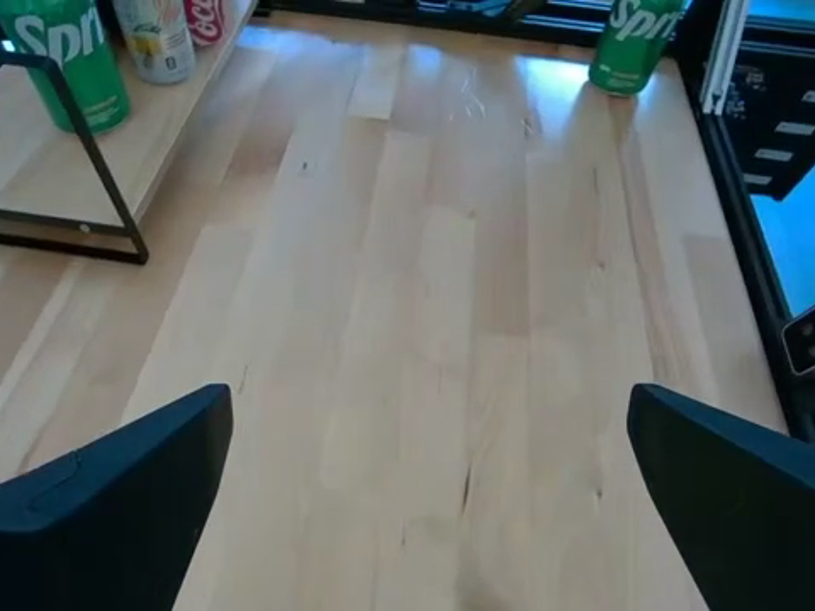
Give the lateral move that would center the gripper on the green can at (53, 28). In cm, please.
Estimate: 25cm to the left.

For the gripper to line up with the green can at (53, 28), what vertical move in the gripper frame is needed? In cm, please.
Offset is 11cm up.

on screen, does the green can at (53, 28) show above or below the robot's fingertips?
The green can at (53, 28) appears above the robot's fingertips in the 2D image.

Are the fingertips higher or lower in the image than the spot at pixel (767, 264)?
The fingertips are lower in the image.

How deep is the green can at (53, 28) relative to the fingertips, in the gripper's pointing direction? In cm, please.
About 35cm along the axis.

